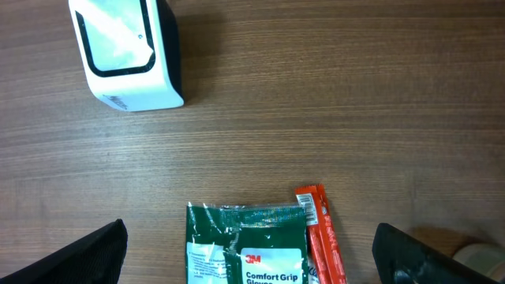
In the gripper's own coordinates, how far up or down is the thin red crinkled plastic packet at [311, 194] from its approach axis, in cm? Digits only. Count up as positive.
-9.2
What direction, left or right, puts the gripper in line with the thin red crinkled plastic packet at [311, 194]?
right
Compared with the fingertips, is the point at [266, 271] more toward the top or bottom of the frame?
bottom
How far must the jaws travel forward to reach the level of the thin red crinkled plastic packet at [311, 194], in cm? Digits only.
15.1
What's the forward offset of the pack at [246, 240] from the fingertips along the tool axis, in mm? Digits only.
123
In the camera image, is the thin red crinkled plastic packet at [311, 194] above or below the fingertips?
above
